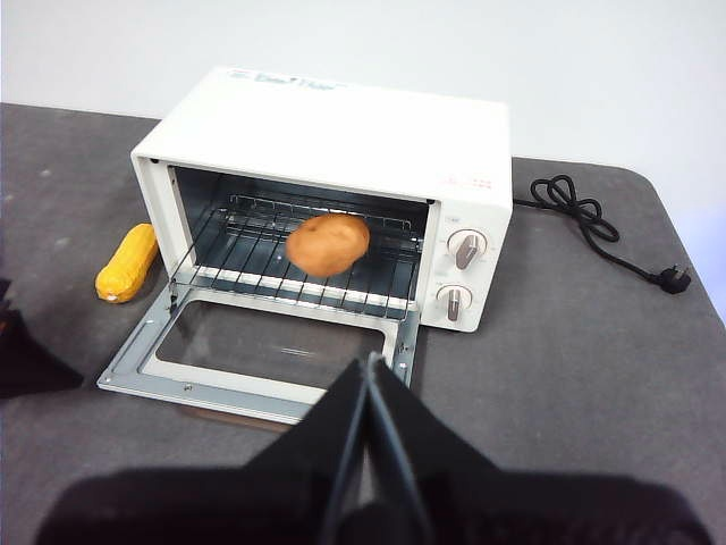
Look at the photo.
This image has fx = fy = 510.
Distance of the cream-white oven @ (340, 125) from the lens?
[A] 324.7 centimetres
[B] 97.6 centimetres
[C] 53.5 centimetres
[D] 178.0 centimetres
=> C
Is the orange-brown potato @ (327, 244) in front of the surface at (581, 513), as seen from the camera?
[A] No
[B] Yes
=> A
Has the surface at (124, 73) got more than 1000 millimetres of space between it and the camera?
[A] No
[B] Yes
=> A
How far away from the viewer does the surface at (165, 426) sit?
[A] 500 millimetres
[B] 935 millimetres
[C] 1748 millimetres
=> A
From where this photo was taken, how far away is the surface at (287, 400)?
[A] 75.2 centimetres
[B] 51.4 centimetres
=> B
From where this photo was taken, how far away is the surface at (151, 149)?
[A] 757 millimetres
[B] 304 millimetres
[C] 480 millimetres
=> C
